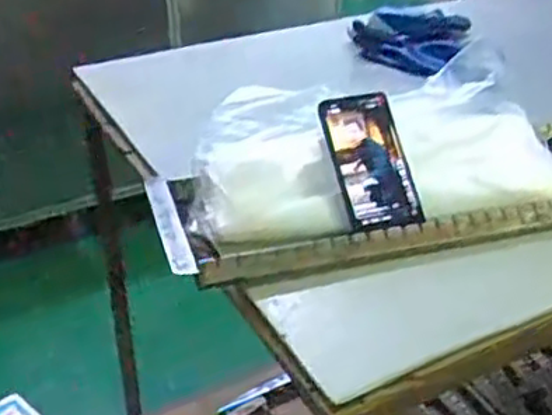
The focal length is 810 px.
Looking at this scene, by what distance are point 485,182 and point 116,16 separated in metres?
1.325

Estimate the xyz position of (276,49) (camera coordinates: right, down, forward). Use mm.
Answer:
(2, -260, 1340)

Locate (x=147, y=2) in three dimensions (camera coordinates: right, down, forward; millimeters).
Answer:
(-309, -496, 1990)

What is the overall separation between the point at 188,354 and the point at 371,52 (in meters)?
0.709

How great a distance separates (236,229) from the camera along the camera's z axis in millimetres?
828

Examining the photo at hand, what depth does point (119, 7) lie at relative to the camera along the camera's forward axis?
6.538ft

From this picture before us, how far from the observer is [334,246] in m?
0.800

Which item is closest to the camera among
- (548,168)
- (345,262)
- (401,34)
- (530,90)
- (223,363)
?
(345,262)

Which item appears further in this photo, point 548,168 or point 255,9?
point 255,9

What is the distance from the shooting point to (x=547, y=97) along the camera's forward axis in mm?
1859

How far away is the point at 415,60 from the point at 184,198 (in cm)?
52.2

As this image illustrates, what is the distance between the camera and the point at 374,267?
0.817 meters

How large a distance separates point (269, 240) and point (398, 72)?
518 mm

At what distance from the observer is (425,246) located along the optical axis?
0.826 m

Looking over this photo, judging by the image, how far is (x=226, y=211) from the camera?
83.1 cm

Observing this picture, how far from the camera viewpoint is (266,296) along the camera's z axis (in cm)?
78.8

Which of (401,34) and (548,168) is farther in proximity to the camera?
(401,34)

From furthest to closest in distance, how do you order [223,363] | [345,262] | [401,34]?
1. [223,363]
2. [401,34]
3. [345,262]

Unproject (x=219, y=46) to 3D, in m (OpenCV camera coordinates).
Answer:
(-0.096, -0.274, 1.393)

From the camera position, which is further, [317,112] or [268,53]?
[268,53]

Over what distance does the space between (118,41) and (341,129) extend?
1.284m

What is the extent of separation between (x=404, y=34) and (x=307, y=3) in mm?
1199

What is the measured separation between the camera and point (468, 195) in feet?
3.005
